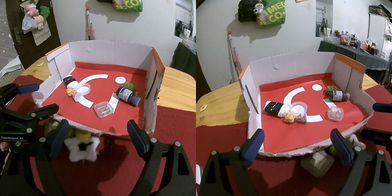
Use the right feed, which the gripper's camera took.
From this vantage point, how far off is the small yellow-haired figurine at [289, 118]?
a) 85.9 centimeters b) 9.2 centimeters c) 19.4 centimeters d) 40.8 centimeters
c
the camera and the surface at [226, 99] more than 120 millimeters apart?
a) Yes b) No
a
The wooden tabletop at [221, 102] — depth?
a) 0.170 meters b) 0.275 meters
b
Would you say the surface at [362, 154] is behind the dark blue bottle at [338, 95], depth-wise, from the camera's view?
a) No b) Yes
a
